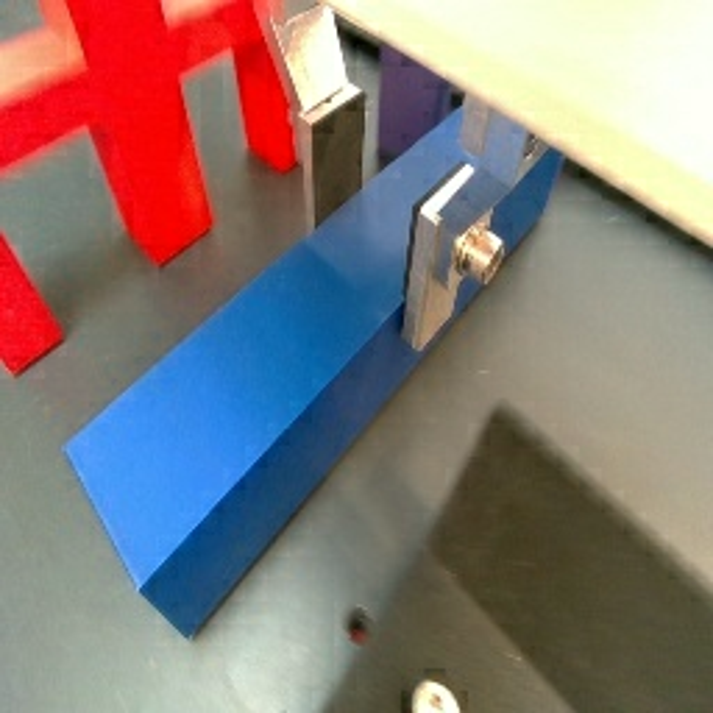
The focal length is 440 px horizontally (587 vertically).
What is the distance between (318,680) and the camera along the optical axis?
0.394 feet

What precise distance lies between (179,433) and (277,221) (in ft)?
0.358

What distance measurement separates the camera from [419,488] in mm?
147

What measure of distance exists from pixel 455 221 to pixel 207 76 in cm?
21.6

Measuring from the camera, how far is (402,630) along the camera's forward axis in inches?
4.73

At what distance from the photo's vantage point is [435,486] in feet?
0.485

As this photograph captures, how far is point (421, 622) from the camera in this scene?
12.1cm

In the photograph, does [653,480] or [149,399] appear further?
[653,480]

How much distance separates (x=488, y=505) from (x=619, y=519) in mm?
31

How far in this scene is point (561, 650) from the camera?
113 millimetres

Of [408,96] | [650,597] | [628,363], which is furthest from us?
[408,96]

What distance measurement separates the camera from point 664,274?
0.198 m

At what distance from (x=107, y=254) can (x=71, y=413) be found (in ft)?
0.209

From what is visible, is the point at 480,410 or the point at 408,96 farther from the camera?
the point at 408,96

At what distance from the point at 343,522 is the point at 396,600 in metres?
0.026

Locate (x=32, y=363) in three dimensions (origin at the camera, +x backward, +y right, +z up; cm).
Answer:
(-16.7, -12.2, -0.1)

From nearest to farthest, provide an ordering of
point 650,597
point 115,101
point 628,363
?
point 650,597, point 115,101, point 628,363

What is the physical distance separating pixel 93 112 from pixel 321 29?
7.9 cm

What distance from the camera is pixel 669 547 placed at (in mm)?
139

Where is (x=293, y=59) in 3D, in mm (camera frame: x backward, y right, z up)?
(-139, -17, 72)

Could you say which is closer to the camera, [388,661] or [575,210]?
[388,661]

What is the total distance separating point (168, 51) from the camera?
152 mm

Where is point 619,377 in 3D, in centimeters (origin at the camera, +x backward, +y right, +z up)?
(-17.0, 10.7, -0.5)
